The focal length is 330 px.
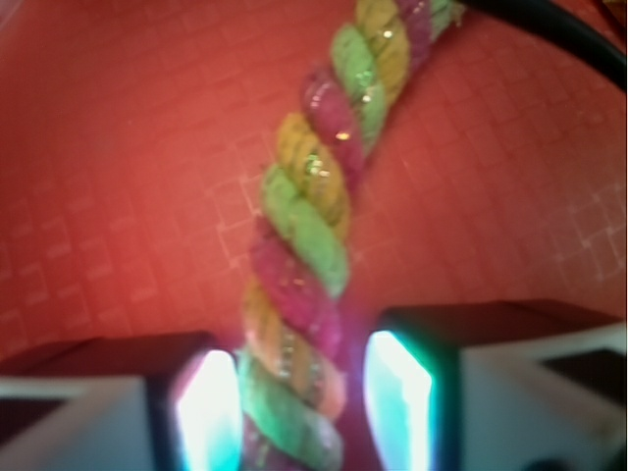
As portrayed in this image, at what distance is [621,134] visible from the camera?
0.241 ft
